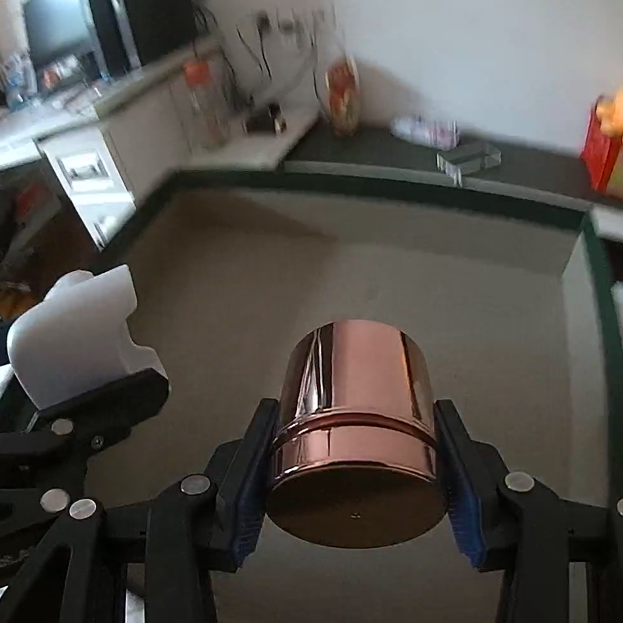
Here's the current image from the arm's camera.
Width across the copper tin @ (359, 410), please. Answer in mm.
It measures about 39 millimetres.
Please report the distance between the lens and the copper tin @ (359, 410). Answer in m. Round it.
I'd say 0.09 metres.
